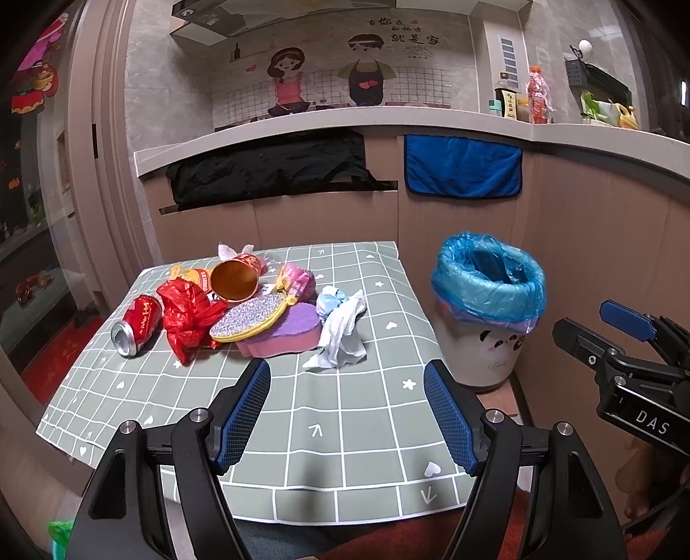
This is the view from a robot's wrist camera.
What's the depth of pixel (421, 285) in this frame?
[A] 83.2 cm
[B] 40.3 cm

A

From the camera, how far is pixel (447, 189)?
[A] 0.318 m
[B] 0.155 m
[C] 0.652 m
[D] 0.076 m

C

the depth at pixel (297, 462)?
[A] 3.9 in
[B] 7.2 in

B

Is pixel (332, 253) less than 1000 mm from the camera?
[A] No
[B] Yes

B

